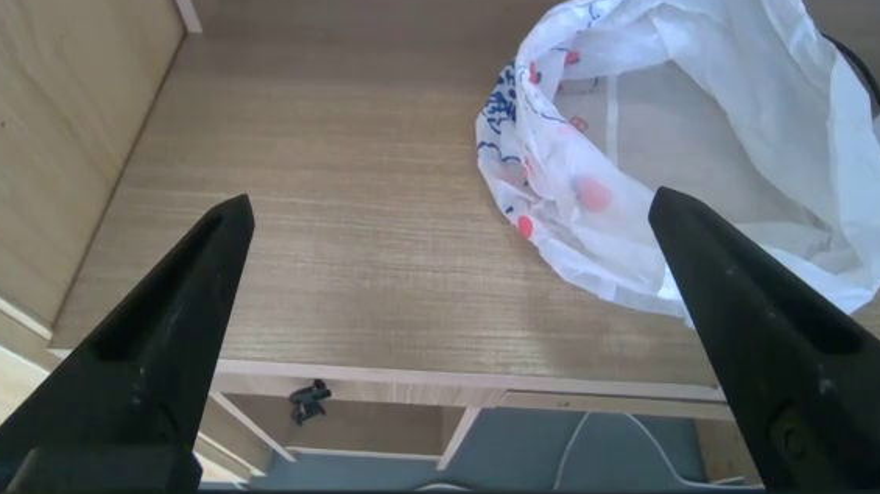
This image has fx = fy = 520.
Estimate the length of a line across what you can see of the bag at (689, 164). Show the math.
True size: about 23.9 cm
Opposite edges: (541, 254), (850, 67)
Size in pixels = sqrt((850 - 541)^2 + (254 - 67)^2) = 361 px
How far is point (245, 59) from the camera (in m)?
0.463
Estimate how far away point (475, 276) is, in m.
0.350
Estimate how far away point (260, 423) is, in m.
0.648
